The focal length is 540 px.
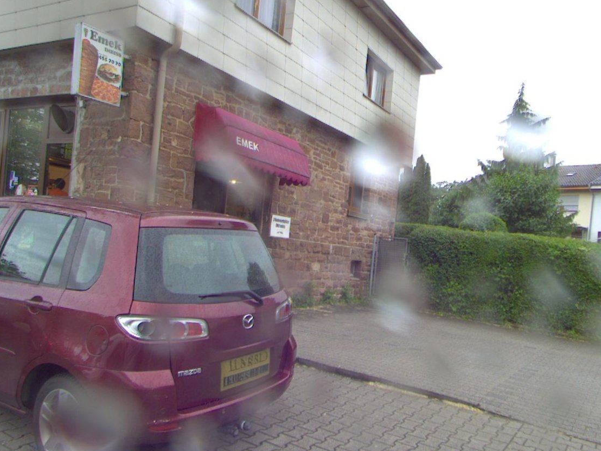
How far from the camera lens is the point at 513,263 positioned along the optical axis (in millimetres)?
11862

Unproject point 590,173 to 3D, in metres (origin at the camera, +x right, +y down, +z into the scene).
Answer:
(23.80, -4.15, 42.35)

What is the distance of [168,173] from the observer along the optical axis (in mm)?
8360

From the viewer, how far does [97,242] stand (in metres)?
3.27

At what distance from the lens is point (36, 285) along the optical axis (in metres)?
3.31

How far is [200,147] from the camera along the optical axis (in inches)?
340

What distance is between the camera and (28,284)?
3.35 m

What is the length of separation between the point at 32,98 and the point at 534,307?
413 inches

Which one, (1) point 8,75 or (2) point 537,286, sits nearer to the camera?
(1) point 8,75

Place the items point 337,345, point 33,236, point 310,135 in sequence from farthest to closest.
point 310,135, point 337,345, point 33,236

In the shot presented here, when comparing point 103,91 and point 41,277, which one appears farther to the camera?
point 103,91

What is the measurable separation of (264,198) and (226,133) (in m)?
2.48

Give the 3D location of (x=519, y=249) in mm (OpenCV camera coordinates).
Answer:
(5014, 526, 11830)

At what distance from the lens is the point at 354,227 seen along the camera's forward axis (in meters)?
13.4

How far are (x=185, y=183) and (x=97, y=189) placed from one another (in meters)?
1.27

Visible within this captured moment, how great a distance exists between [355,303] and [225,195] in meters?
4.87

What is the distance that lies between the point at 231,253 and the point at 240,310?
32.3 inches

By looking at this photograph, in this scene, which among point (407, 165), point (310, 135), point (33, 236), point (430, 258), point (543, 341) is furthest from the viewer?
point (407, 165)

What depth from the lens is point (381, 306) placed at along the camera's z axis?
518 inches

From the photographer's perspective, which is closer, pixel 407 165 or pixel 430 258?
pixel 430 258

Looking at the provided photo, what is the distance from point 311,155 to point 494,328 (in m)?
5.44

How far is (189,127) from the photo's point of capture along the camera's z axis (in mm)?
8680

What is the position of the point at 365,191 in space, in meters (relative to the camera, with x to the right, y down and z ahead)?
(1.75, -0.84, 14.07)
